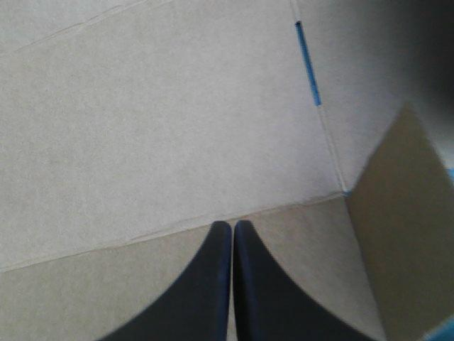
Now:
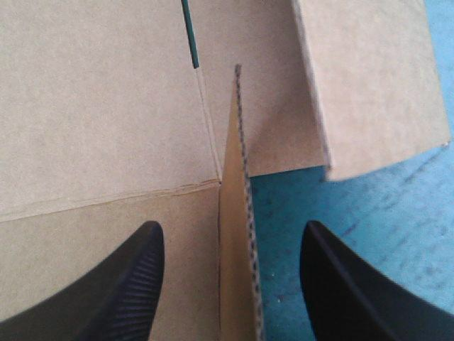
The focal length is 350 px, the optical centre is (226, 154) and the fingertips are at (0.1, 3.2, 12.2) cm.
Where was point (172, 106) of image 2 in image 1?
[298, 136]
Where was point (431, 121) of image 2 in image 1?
out of view
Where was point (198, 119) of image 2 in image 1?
[321, 144]
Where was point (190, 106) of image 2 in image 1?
[313, 135]
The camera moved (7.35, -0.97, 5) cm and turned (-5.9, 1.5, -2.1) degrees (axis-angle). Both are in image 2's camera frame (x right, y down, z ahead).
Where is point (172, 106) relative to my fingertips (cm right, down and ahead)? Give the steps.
In image 1: (298, 136)
Lens distortion: small
Without the rotation = (298, 136) rotated by (5.9, -1.5, 2.1) degrees = (290, 102)
Shift in x = 290 − 172 = 118 px
Pixels from centre = 290 − 226 = 64 px
Depth = (focal length × move right − pixels from centre × move ahead) / shift = (350 × 7.35 − 64 × 5) / 118 = (2572.5 − 320) / 118 = 2252.5 / 118 = 19.1 cm
Right of the camera = (x − centre x) × depth / focal length = (172 − 226) × 19.1 / 350 = -2.9 cm
Down from the camera = (y − centre y) × depth / focal length = (106 − 154) × 19.1 / 350 = -2.6 cm
From the fingertips = (right, down, depth) − fingertips = (-2.9, -2.6, 19.1) − (0.1, 3.2, 12.2) = (-3.0, -5.8, 6.9) cm
Would closing now pinch that exact spot? no
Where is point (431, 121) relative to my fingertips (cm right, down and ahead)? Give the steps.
In image 1: out of view, so can't triangulate
Depth ≈ 11.6 cm
Right of the camera = (x − centre x) × depth / focal length = (431 − 226) × 11.6 / 350 = 6.8 cm
Down from the camera = (y − centre y) × depth / focal length = (121 − 154) × 11.6 / 350 = -1.1 cm
From the fingertips = (right, down, depth) − fingertips = (6.8, -1.1, 11.6) − (0.1, 3.2, 12.2) = (6.7, -4.3, -0.6) cm
Would closing now pinch that exact spot? no
